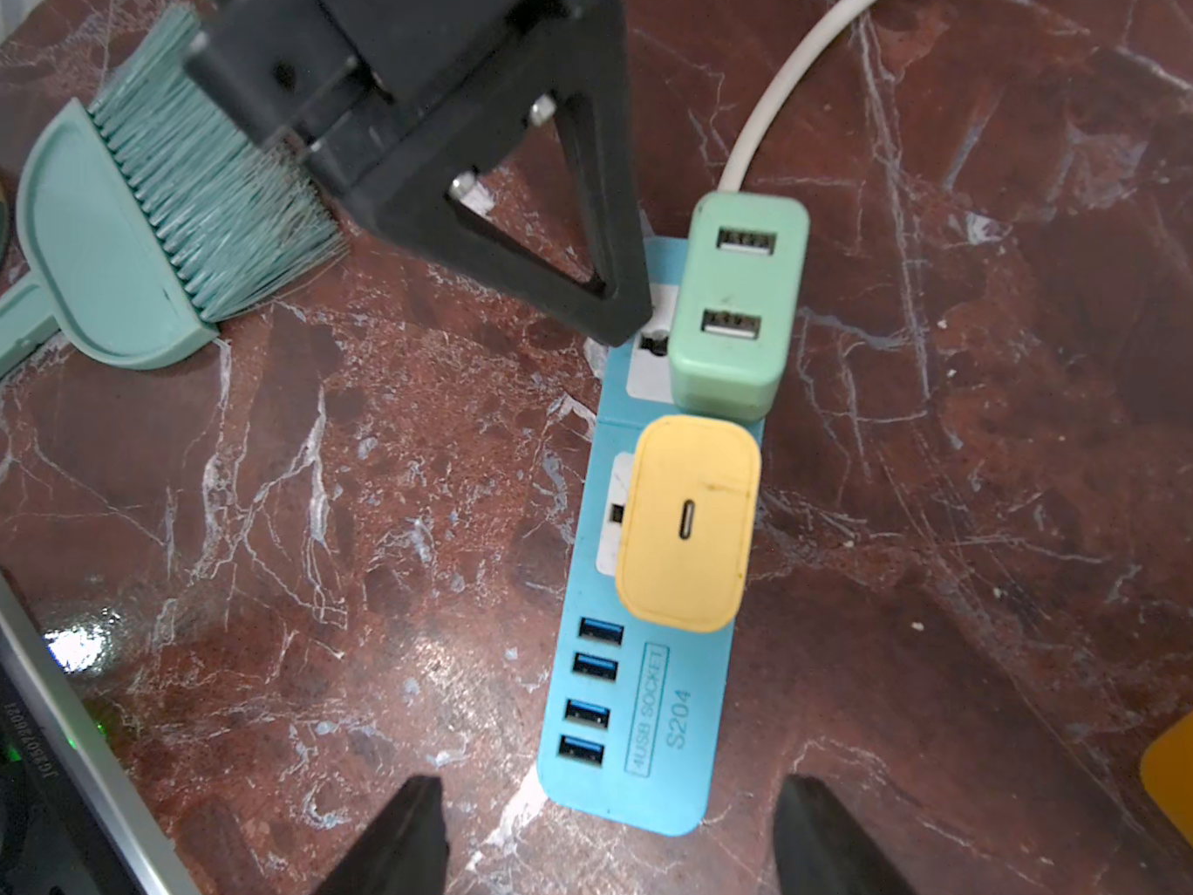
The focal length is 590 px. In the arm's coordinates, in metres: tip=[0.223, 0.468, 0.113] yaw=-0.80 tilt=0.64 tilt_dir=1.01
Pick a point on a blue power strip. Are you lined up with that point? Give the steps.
Blue power strip: pixel (624, 761)
Going straight down, the gripper lands at: (655, 702)
Gap right in the image ≈ -0.009 m
Gap up in the image ≈ -0.015 m
Image right, in the arm's axes = (cos(yaw), sin(yaw)) = (cos(-0.80), sin(-0.80)) = (0.697, -0.717)
Image up, in the arm's axes = (-sin(yaw), cos(yaw)) = (0.717, 0.697)
Move = gap right × image right + gap up × image up = -0.009 × (0.697, -0.717) + (-0.015) × (0.717, 0.697) = (-0.017, -0.004) m
New position = tip + move = (0.223, 0.468) + (-0.017, -0.004) = (0.206, 0.464) m
Length of the move = √((-0.017)² + (-0.004)²) = 0.017 m
Lined up (within 0.02 m)? 0.017 < 0.02, so yes
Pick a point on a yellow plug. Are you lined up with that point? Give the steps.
Yellow plug: pixel (689, 517)
Going straight down, the gripper lands at: (655, 702)
Gap right in the image ≈ 0.011 m
Gap up in the image ≈ 0.045 m
Image right, in the arm's axes = (cos(yaw), sin(yaw)) = (cos(-0.80), sin(-0.80)) = (0.697, -0.717)
Image up, in the arm's axes = (-sin(yaw), cos(yaw)) = (0.717, 0.697)
Move = gap right × image right + gap up × image up = 0.011 × (0.697, -0.717) + 0.045 × (0.717, 0.697) = (0.040, 0.023) m
New position = tip + move = (0.223, 0.468) + (0.040, 0.023) = (0.263, 0.491) m
Length of the move = √(0.040² + 0.023²) = 0.046 m
Lined up (within 0.02 m)? 0.046 ≥ 0.02, so no
